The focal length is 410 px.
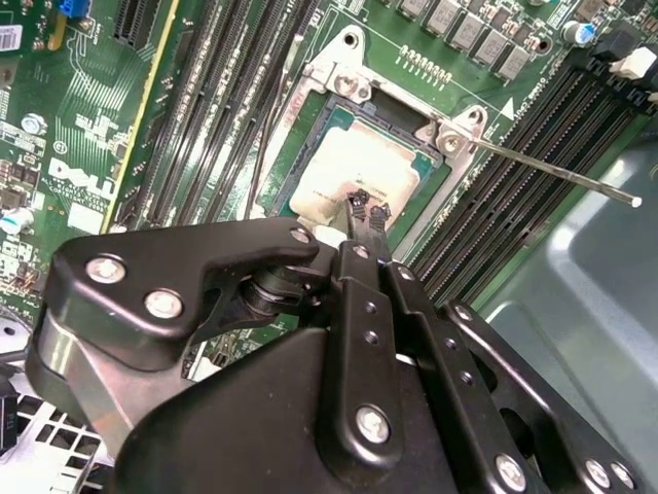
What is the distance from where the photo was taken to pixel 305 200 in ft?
0.54

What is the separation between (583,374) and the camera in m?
0.14

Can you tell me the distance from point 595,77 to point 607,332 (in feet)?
0.30

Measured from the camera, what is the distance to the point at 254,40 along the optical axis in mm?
141

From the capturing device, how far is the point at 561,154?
161 millimetres

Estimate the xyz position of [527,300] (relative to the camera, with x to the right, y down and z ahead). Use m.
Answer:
(0.090, 0.025, 0.181)

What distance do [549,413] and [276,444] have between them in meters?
0.07

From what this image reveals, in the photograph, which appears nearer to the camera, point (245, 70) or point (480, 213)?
point (245, 70)

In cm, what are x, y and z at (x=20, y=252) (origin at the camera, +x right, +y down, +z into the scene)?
(-14.0, 0.4, 18.3)

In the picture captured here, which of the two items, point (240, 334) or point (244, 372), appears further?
point (240, 334)

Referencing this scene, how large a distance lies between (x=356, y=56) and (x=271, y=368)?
0.12m

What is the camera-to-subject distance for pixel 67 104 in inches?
5.97

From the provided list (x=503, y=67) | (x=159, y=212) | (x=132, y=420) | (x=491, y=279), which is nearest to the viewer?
(x=132, y=420)

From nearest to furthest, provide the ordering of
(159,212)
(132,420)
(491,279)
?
1. (132,420)
2. (159,212)
3. (491,279)

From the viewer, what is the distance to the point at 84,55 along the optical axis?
5.65 inches

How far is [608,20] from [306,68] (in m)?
0.11

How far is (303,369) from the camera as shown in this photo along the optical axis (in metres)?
0.08

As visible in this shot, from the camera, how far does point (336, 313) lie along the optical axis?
92mm

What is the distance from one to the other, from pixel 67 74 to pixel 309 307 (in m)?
0.12

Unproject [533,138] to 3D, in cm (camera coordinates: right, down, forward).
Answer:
(8.2, -4.2, 16.0)

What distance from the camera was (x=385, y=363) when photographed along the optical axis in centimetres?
7.9

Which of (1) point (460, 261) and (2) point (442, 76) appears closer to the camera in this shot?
(2) point (442, 76)

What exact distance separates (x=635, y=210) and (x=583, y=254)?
2.5 cm
